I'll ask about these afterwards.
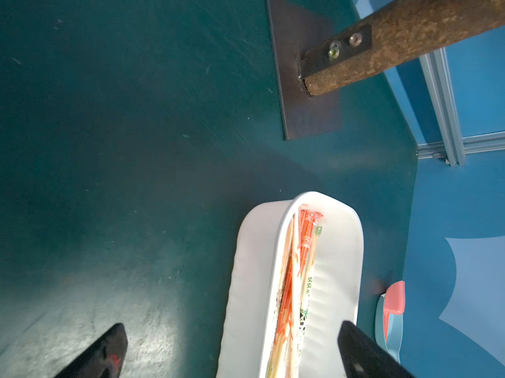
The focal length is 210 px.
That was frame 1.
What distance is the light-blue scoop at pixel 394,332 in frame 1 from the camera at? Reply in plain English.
The camera is 53.2 centimeters from the light-blue scoop at pixel 394,332 in frame 1.
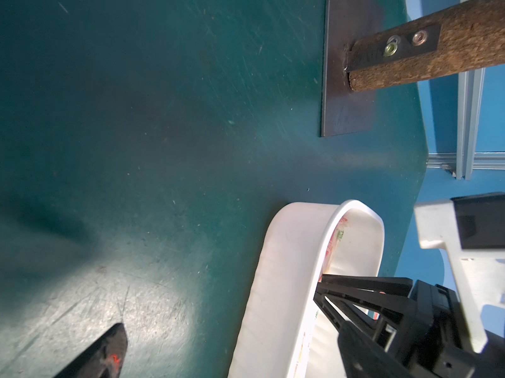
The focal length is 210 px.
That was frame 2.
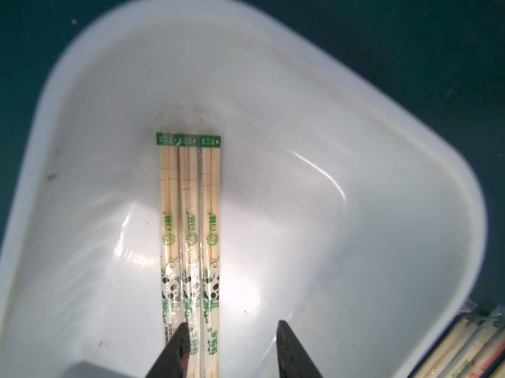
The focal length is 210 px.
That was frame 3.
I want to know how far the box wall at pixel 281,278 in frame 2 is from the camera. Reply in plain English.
17.0 centimeters, roughly.
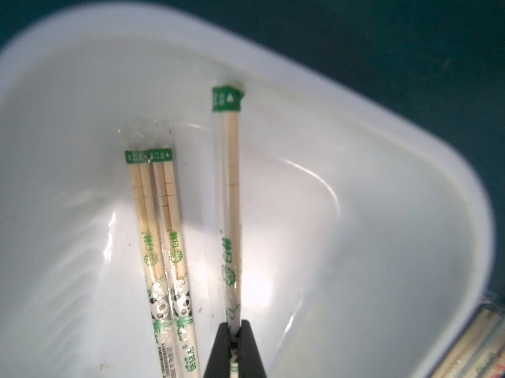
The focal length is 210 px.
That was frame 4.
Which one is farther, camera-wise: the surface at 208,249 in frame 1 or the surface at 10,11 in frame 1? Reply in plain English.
The surface at 208,249 in frame 1, it's more distant.
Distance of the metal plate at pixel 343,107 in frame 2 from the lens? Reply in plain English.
Close to 26.8 centimeters.
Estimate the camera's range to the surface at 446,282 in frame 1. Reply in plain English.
That's 59.5 centimeters.
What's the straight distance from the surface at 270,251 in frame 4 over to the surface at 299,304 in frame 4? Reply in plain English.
About 4.5 centimeters.
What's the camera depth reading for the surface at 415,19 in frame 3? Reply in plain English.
The camera is 12.9 centimeters from the surface at 415,19 in frame 3.
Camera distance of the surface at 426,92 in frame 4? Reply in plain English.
12.4 centimeters.
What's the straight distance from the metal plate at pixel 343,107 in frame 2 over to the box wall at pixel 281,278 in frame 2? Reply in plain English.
20.4 centimeters
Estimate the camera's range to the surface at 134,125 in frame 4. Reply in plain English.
Depth: 10.3 centimeters.
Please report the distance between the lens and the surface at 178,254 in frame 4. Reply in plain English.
I'd estimate 12.3 centimeters.
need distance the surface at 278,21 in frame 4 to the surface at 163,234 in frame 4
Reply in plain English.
About 12.0 centimeters.
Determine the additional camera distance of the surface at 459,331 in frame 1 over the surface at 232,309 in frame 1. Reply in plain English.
38.0 centimeters farther.
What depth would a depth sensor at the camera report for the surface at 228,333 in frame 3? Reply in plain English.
Looks like 15.5 centimeters.
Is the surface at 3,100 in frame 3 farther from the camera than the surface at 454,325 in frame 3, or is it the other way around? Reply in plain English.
The surface at 454,325 in frame 3 is more distant.
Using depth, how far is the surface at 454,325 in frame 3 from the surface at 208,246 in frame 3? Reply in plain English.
About 21.2 centimeters apart.
